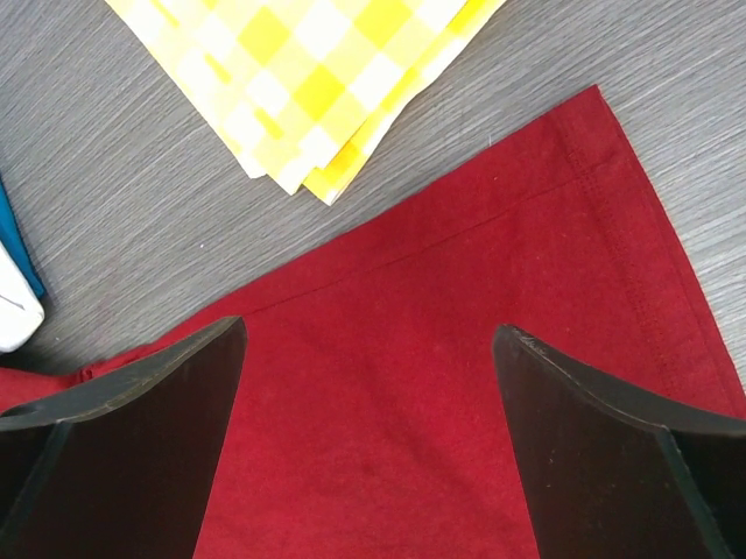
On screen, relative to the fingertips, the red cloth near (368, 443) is lower.
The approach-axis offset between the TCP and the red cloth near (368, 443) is 2.1 cm.
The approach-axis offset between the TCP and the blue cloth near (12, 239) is 15.6 cm.
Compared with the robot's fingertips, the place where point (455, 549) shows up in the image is lower.
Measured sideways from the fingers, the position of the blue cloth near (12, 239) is 26.9 cm to the left.
